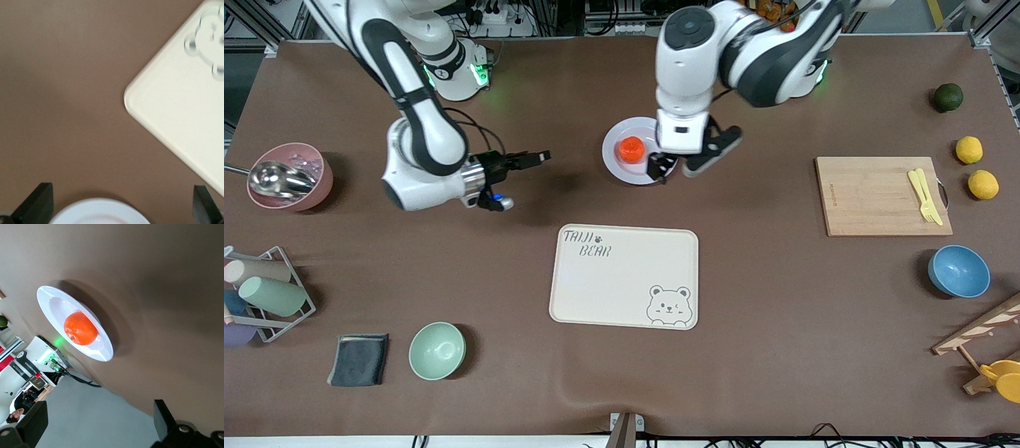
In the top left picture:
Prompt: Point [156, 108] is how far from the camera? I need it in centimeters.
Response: 43.4 centimeters

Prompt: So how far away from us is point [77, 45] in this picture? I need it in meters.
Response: 0.452 meters

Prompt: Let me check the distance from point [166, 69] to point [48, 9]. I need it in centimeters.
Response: 24.7 centimeters

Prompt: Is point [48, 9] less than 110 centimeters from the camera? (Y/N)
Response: Y

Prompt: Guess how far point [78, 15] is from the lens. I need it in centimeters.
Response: 44.9 centimeters

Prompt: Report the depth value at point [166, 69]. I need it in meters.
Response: 0.429 meters

